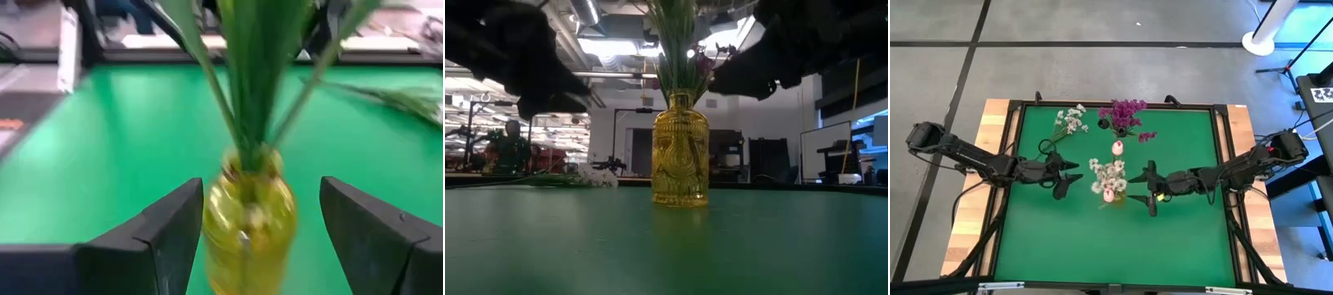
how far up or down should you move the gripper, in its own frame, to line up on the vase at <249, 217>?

It's 27 millimetres down.

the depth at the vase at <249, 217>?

The camera is 138 millimetres from the vase at <249, 217>.

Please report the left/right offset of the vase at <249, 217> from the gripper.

Best guess: 3 millimetres to the left.

